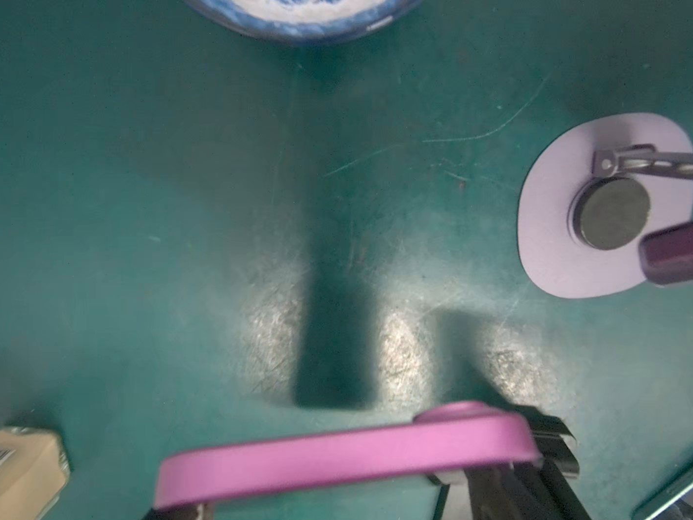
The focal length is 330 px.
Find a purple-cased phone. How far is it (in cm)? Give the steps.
Pixel: (463, 435)
Edges: (158, 475), (529, 428)
Apparent size = √((529 - 158)² + (475 - 428)²) = 374 px
Physical size ≈ 8.0 cm
Depth = focal length × physical size / apparent size = 330 × 8.0 / 374 = 7.1 cm
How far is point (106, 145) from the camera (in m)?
0.159
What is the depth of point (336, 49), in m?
0.144
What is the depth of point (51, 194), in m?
0.167
